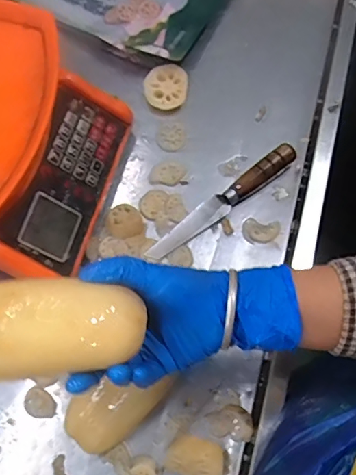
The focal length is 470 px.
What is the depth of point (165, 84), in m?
0.583
